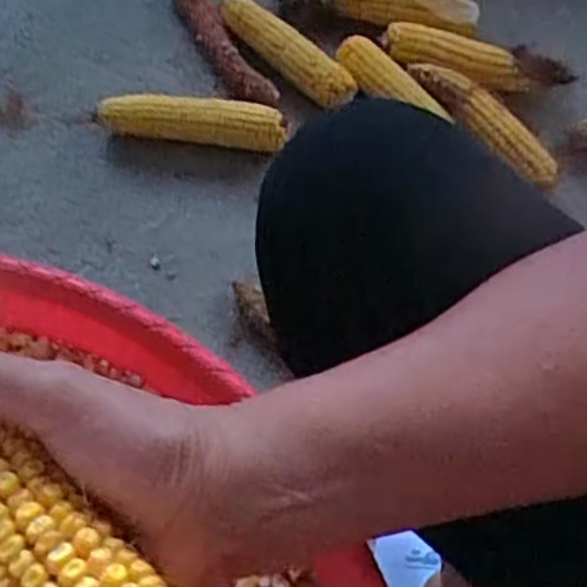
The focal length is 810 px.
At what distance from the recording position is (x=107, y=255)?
0.858m

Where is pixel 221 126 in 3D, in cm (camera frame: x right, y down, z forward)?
(-7.7, -18.0, 87.8)

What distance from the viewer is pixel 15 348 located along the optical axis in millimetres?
389

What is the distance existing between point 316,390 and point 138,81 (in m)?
0.743

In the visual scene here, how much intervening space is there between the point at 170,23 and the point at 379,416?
0.754 m

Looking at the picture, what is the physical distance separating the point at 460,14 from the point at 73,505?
822mm

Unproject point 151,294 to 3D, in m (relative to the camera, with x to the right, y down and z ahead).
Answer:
(-0.151, 0.002, 0.858)

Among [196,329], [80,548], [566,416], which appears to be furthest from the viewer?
[196,329]

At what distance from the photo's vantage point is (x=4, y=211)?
2.856 ft

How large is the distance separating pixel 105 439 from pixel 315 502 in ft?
0.243

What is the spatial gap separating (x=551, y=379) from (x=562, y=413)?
0.041 ft

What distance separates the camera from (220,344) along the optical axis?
33.59 inches

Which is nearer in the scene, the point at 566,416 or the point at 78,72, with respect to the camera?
the point at 566,416

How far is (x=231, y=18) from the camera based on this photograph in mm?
921

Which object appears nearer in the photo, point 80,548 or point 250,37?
point 80,548

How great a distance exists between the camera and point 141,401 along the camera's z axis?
27.2 cm

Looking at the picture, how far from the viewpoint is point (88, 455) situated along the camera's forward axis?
0.259m

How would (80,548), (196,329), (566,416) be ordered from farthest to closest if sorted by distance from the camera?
(196,329) > (566,416) > (80,548)

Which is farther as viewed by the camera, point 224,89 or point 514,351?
point 224,89

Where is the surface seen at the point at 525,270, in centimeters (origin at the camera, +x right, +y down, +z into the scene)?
(9.0, -0.9, 31.7)

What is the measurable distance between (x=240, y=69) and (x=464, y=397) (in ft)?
2.325

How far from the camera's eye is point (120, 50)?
0.937 metres

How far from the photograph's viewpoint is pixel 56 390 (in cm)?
26.1
